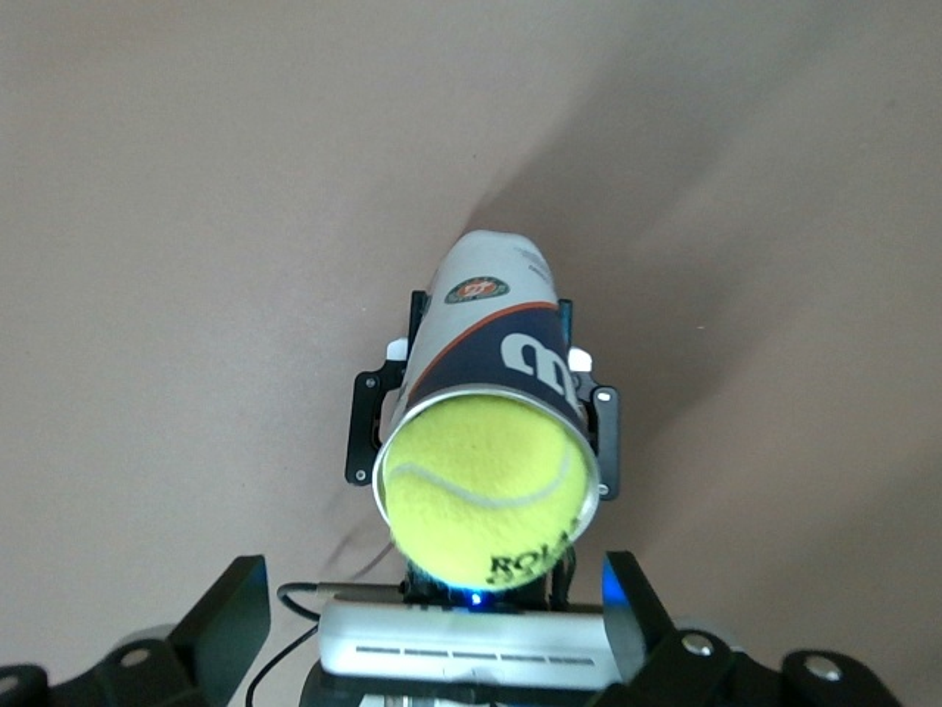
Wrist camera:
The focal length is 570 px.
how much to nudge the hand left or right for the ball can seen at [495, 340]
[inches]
0.7 in right

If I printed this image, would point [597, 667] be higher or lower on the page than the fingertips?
lower

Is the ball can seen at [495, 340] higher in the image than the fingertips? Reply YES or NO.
YES

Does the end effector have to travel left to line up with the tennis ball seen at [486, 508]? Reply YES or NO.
NO

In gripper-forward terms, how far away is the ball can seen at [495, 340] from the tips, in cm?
4.3 cm

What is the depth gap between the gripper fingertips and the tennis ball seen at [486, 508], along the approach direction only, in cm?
0.6 cm

